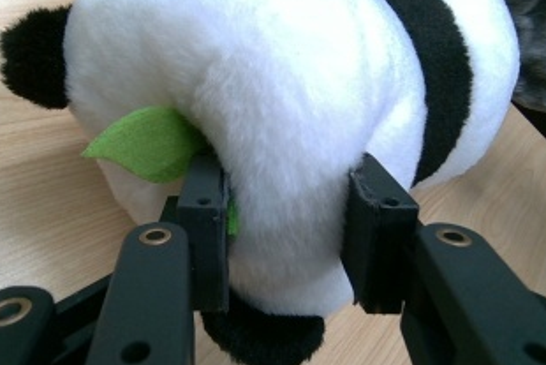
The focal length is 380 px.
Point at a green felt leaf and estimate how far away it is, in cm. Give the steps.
Position in the image: (152, 141)
Endpoints: (127, 169), (177, 113)
Size in pixels = √((177 − 127)² + (169 − 113)²) = 75 px
Real size ≈ 2.0 cm
Distance from the camera = focal length × real size / size in pixels = 380 × 2.0 / 75 = 10.1 cm
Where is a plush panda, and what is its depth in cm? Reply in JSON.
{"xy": [324, 60], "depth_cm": 9.6}
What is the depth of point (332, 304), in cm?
10.0
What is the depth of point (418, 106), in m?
0.129
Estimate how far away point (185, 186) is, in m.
0.083
